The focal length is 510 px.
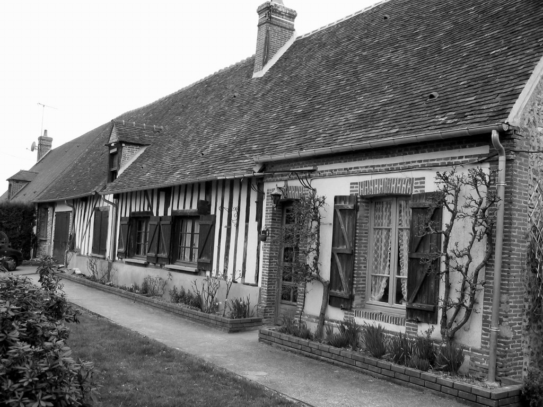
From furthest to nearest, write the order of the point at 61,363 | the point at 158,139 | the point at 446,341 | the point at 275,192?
the point at 158,139 > the point at 275,192 > the point at 446,341 > the point at 61,363

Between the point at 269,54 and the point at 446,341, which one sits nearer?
the point at 446,341

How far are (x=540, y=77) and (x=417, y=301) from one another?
3.42 metres

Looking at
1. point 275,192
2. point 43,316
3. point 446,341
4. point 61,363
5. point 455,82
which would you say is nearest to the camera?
point 61,363

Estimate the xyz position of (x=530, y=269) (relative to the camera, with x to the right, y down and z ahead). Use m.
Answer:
(3.29, 0.84, 6.55)

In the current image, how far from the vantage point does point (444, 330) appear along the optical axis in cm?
656

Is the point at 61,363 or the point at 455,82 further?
the point at 455,82

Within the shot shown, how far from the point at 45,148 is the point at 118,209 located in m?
23.0

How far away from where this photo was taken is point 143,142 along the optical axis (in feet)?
57.1

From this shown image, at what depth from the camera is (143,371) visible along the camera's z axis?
6.54 m

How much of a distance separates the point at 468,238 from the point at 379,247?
5.39 feet

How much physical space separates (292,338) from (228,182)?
4.35 meters

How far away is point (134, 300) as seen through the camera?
43.5 ft

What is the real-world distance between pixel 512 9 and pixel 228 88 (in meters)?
9.24

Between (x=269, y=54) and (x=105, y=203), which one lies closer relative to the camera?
(x=269, y=54)

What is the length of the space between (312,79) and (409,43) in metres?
2.56

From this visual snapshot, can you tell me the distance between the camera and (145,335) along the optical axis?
9.01m

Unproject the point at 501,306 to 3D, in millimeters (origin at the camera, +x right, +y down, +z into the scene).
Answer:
(2787, 1241, 6219)

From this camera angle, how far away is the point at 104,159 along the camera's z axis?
2042 centimetres

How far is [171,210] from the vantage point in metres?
13.7

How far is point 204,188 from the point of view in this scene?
40.3 feet

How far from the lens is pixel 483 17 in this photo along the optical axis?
9039 millimetres

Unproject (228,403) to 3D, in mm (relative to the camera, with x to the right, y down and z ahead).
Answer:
(-464, 2150, 5523)
